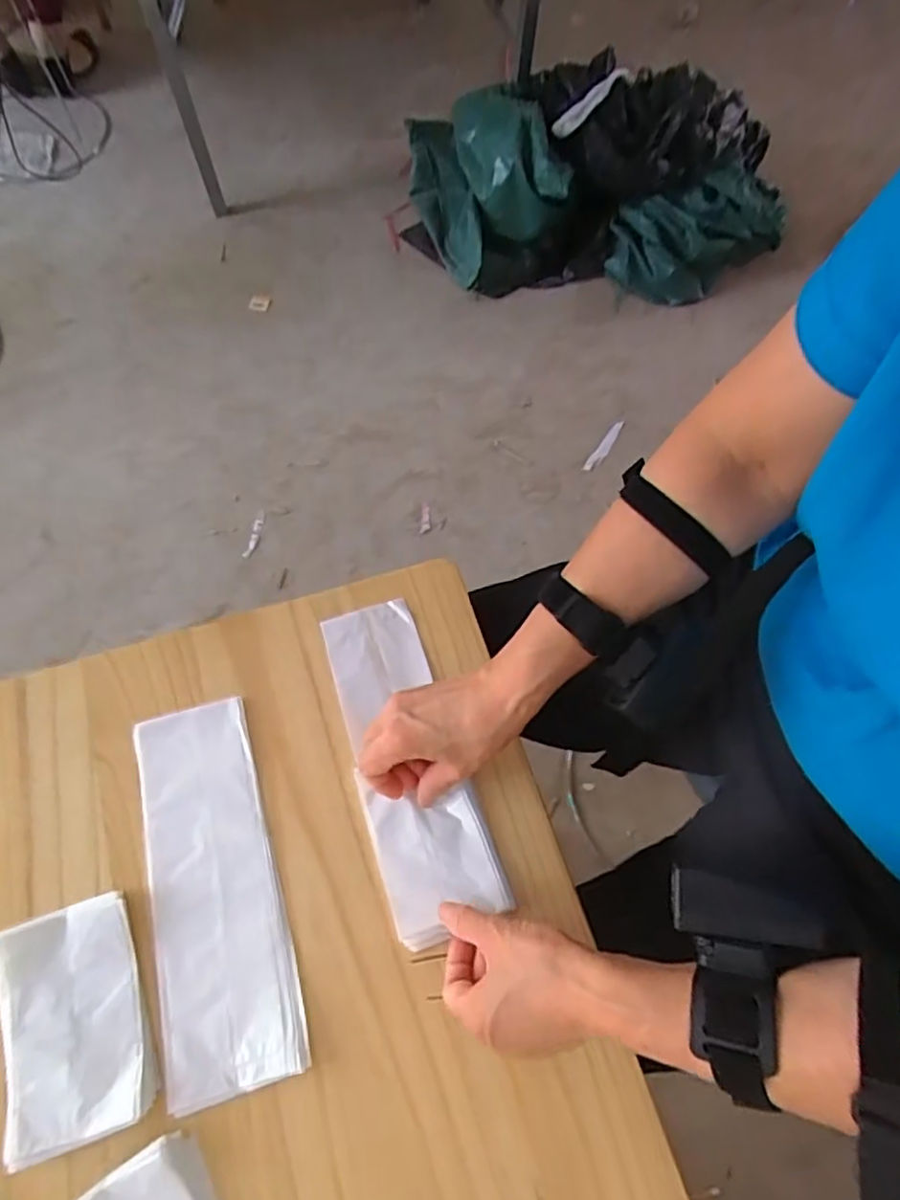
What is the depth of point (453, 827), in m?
0.470
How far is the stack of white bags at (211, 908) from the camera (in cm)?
44.3
